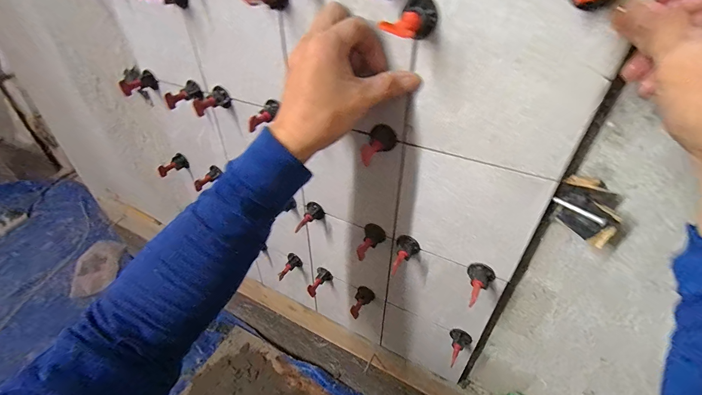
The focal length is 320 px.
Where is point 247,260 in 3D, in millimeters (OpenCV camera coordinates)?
(-101, 61, 308)

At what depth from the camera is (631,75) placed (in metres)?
0.22

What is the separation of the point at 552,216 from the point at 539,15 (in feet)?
0.63

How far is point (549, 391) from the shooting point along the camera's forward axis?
48.8 cm

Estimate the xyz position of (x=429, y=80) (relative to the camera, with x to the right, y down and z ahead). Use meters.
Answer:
(0.072, -0.108, 0.291)

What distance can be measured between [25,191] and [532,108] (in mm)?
2107

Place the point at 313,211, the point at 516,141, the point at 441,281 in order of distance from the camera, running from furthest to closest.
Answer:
the point at 313,211 > the point at 441,281 > the point at 516,141

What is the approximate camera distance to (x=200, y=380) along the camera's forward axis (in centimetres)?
92.5

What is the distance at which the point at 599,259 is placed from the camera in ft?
1.09

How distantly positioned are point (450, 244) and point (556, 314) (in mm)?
162

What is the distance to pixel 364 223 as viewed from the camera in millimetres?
446

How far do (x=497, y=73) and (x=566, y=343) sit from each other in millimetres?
376

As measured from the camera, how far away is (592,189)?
28.5 centimetres

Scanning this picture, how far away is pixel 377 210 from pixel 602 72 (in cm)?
26.9

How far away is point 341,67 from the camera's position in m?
0.27

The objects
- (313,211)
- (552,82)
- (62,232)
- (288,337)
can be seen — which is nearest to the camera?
(552,82)

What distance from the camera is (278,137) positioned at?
264mm

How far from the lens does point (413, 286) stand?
0.47 meters

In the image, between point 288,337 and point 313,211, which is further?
point 288,337

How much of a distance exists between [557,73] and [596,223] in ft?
0.45

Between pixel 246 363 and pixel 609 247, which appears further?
pixel 246 363

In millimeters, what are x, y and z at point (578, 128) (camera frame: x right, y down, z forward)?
(185, -56, 257)

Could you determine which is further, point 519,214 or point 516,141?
point 519,214
